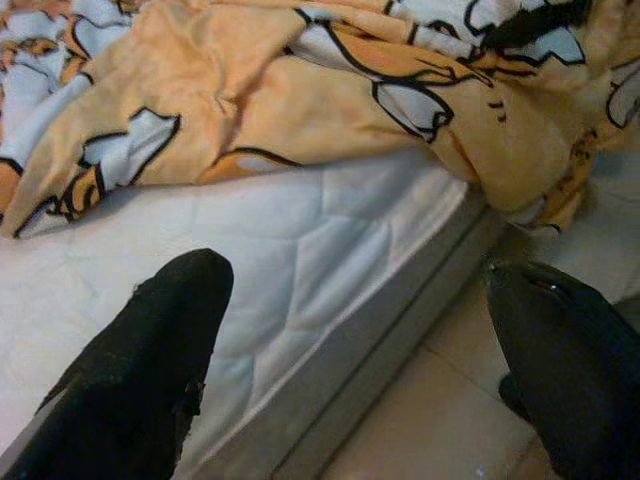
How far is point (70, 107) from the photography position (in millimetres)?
366

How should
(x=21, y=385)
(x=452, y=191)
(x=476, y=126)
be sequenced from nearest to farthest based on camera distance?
(x=21, y=385) < (x=476, y=126) < (x=452, y=191)

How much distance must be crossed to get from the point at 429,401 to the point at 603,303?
2.627 feet

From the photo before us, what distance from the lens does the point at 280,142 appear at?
350mm

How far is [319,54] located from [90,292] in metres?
0.28

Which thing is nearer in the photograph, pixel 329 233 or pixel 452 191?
pixel 329 233

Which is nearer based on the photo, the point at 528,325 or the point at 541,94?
the point at 528,325

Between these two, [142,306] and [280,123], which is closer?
[142,306]

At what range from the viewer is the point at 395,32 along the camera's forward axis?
0.38 metres

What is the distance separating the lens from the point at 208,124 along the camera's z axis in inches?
14.09

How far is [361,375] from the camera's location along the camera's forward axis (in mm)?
611

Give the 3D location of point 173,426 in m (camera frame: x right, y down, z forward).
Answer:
(-0.026, 0.032, 0.070)

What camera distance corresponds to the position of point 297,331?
38.8 cm

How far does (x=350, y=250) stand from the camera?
1.300 ft

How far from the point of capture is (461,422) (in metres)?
0.78

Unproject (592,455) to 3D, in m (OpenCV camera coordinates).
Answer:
(0.043, 0.034, 0.064)

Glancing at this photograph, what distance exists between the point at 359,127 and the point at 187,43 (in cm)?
19.5

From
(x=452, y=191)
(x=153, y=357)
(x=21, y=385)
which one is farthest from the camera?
(x=452, y=191)

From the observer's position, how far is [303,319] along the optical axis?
387 millimetres

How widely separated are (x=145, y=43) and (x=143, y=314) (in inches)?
17.35

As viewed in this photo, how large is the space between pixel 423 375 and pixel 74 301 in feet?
2.18

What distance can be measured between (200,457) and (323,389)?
0.18m

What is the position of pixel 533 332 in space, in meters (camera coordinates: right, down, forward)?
(0.042, 0.018, 0.081)
